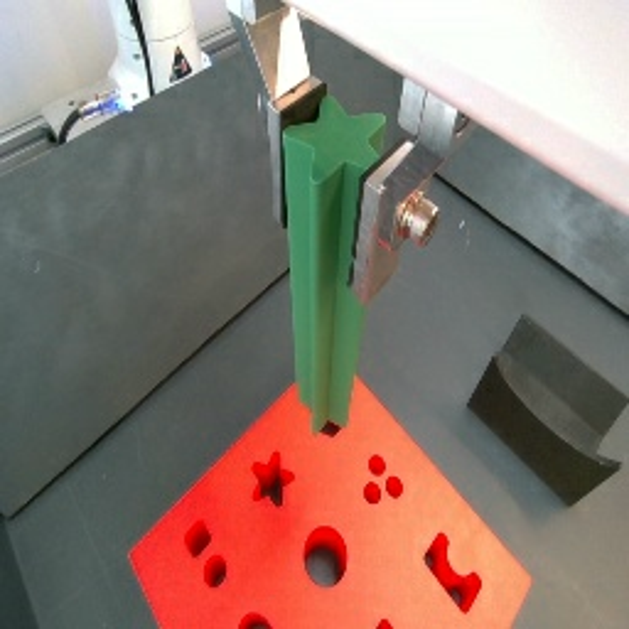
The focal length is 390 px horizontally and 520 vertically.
The segment joining the point at <583, 519> and the red block at <234, 554> has a length of 33 centimetres.
The 3D distance between the point at <65, 332> and the point at <242, 608> comes to 26 centimetres.
From where the picture was taken, the red block at <234, 554> is about 31 centimetres away.
Of the two, the point at <418, 475> and the point at <119, 197>, the farther is the point at <119, 197>.
